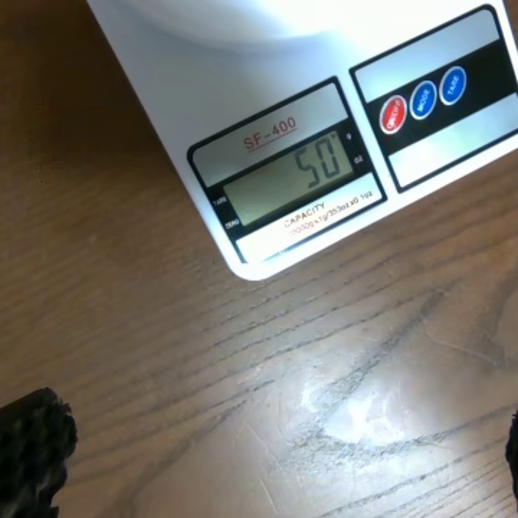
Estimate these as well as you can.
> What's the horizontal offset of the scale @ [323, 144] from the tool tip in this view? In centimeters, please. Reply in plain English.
For the fingers to line up with the scale @ [323, 144], the hand should shift 1.1 centimeters right.
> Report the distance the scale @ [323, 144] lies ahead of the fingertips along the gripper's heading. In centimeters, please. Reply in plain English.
Moving straight along its axis, the tool tip reaches the level of the scale @ [323, 144] after 12.0 centimeters.
